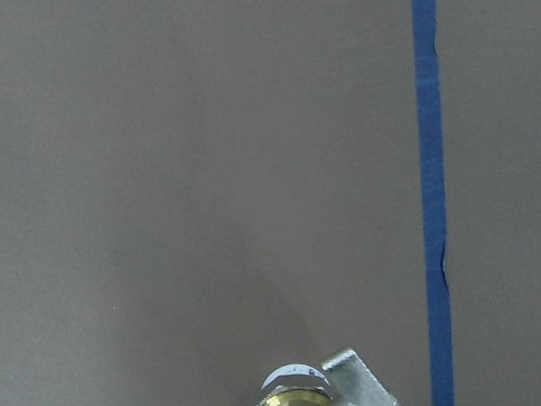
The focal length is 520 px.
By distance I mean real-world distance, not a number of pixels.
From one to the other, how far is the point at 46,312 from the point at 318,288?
123 millimetres

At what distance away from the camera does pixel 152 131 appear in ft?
0.742

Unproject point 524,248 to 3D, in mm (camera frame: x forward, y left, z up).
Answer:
(228, -112, -20)

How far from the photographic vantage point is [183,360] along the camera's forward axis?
0.235m

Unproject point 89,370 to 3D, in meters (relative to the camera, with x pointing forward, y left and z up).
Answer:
(0.236, 0.083, -0.076)

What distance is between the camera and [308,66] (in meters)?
0.223

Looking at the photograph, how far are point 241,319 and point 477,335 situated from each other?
106 millimetres

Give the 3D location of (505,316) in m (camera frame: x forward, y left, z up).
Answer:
(0.231, -0.105, -0.051)

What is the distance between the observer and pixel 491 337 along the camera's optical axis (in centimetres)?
23.2

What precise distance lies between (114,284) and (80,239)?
25 millimetres

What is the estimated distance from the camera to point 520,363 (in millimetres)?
232

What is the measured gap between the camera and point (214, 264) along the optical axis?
231 millimetres

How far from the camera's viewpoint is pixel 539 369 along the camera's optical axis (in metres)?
0.233

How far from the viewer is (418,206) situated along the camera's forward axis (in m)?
0.227

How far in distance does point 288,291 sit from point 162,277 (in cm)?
5.6

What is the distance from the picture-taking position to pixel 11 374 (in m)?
0.237

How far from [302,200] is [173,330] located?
0.271 feet

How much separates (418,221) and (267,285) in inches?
2.85
